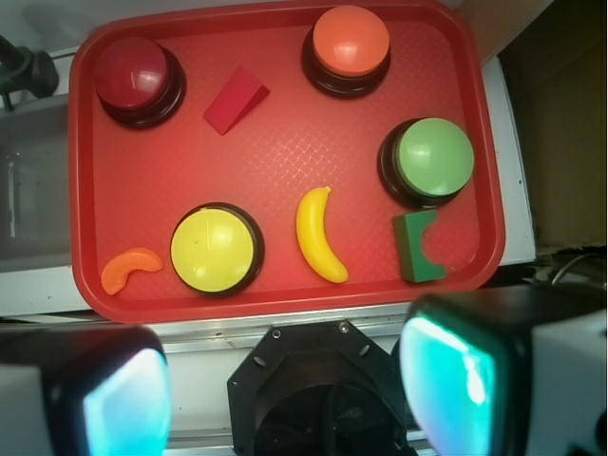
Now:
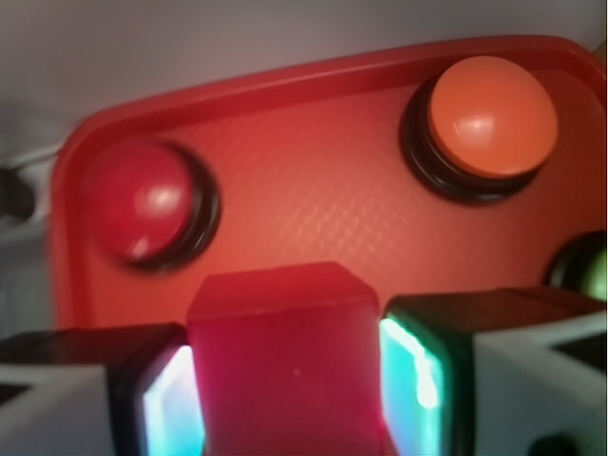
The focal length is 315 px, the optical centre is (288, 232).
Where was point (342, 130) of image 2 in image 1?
[270, 50]
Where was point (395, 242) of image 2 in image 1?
[295, 122]
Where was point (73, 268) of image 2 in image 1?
[80, 124]
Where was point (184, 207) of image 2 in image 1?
[161, 83]
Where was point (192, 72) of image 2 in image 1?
[176, 3]
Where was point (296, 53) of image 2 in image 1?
out of view
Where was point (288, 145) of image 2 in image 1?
[234, 56]
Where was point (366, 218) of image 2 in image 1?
[278, 105]
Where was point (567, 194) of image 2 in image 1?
[413, 105]
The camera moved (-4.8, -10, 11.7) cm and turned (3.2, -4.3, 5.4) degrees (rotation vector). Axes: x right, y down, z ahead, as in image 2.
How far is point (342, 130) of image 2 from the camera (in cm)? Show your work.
Same point in image 1: (270, 50)
Lens distortion: small
Corrected for the turn = (270, 50) rotated by (-3.2, 4.3, -5.4) degrees = (278, 75)
Shift in x = 278 − 342 = -64 px
Pixels from centre = 278 − 288 = -10 px
Depth = (focal length × move right − pixels from centre × move ahead) ÷ shift = (315 × (-4.8) − (-10) × 11.7) ÷ (-64) = (-1512 − (-117)) ÷ (-64) = -1395 ÷ (-64) = 21.8 cm
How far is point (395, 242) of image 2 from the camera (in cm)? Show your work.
Same point in image 1: (295, 122)
Lens distortion: small
Corrected for the turn = (295, 122) rotated by (-3.2, 4.3, -5.4) degrees = (309, 140)
Shift in y = 140 − 242 = -102 px
Pixels from centre = 140 − 232 = -92 px
Depth = (focal length × move down − pixels from centre × move ahead) ÷ shift = (315 × (-10) − (-92) × 11.7) ÷ (-102) = (-3150 − (-1076.4)) ÷ (-102) = -2073.6 ÷ (-102) = 20.3 cm
